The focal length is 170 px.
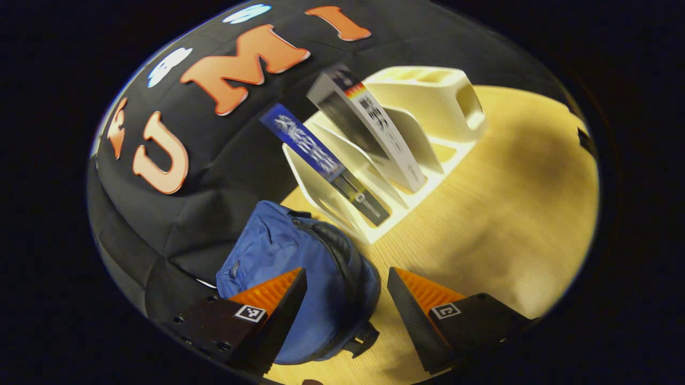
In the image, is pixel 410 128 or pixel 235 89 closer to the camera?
pixel 410 128

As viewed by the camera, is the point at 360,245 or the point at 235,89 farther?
the point at 235,89

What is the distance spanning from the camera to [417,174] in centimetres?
25.4

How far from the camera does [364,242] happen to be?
0.257 m

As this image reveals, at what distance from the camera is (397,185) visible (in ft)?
0.997

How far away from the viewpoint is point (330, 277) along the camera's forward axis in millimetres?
193

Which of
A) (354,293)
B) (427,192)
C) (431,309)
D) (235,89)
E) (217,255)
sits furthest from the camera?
(217,255)

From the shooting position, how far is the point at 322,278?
194 millimetres

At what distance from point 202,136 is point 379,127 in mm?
576

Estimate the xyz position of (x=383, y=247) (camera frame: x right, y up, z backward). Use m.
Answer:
(0.061, -0.085, -0.235)

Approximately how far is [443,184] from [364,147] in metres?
0.161

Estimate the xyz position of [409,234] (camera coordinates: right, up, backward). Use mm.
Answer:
(90, -59, -211)

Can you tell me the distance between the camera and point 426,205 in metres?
0.223

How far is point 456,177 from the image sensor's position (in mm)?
209

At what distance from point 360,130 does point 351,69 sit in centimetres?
38.0

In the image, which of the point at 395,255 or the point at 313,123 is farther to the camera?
the point at 313,123

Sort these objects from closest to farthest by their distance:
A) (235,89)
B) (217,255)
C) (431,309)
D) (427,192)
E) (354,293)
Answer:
(431,309), (354,293), (427,192), (235,89), (217,255)

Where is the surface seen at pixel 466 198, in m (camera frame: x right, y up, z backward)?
(0.158, -0.003, -0.175)

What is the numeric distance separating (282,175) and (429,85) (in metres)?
0.585

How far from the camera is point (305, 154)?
20.3cm

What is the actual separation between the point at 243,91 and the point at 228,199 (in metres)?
0.467

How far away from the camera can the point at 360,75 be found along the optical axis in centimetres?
43.2

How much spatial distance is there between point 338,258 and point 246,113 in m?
0.535
